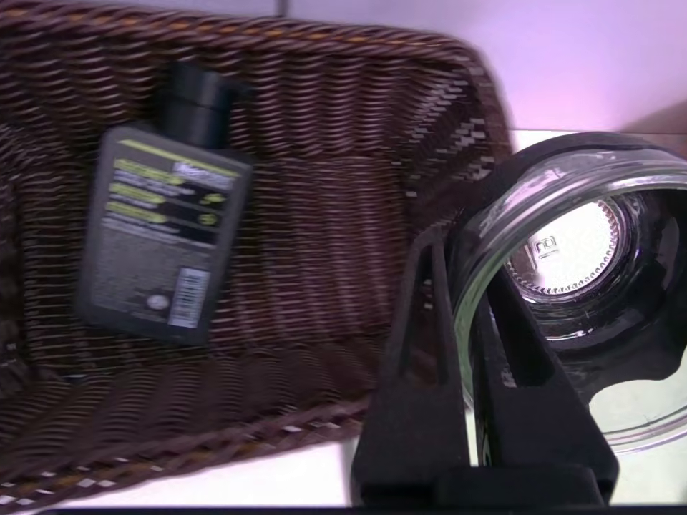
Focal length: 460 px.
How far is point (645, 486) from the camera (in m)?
0.349
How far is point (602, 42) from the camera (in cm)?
28.8
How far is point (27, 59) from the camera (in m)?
0.207
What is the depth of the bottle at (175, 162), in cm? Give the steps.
Actual size ≈ 13.8 cm
Edges: (141, 334), (195, 65)
Apparent size = sqrt((195 - 141)^2 + (334 - 65)^2) = 274 px
Distance = focal length * actual size / apparent size = 460 * 13.8 / 274 = 23.2 cm
